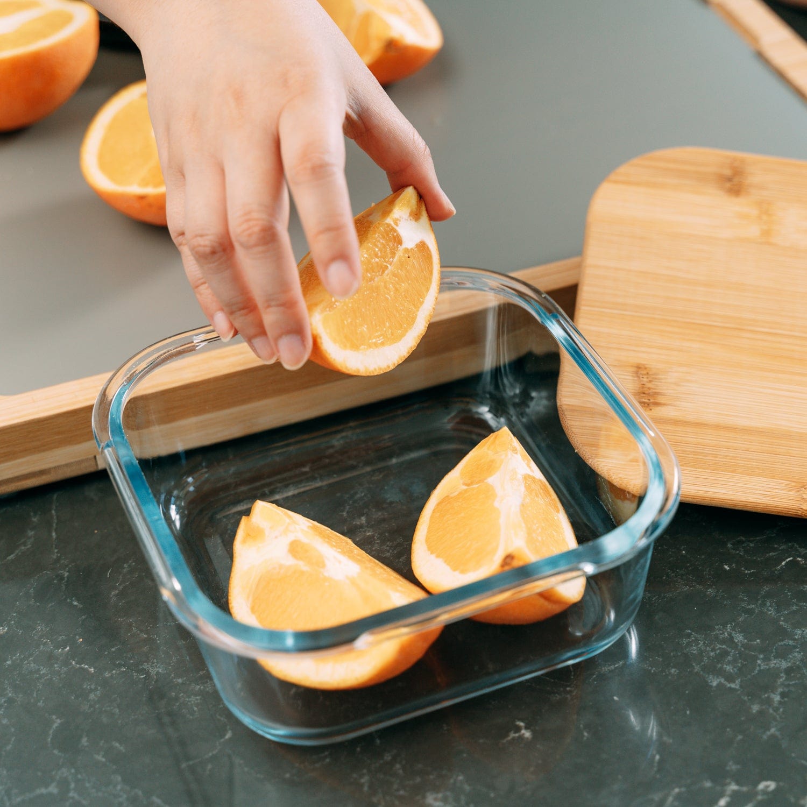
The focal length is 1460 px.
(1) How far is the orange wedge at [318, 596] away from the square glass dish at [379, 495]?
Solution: It comes to 86 mm.
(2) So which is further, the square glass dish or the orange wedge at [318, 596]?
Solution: The square glass dish is further.
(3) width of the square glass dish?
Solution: 154 mm
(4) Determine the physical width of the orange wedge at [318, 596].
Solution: Around 45 mm, I'd say.
